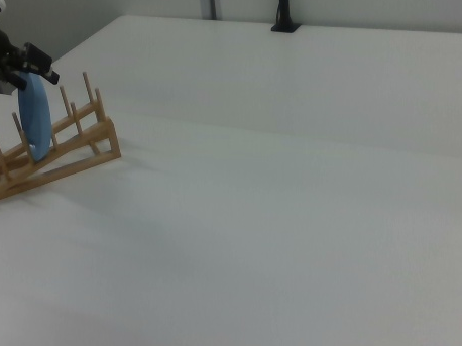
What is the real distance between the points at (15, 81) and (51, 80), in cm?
8.9
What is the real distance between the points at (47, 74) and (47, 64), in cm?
2.9
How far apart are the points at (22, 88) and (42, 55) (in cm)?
12.8
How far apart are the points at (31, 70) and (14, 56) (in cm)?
4.2
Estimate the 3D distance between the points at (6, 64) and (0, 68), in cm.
2.2
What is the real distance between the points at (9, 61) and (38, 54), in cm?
5.6
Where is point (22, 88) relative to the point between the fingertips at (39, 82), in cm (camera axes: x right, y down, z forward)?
-3.8, 1.0, 1.6
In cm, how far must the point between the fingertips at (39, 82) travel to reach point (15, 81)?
4.8
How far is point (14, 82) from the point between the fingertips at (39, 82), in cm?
4.9
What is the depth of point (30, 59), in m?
1.092
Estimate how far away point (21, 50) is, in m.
1.093
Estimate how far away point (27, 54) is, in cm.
108.6
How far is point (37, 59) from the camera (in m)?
1.103
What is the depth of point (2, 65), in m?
1.130
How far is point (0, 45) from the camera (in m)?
1.076
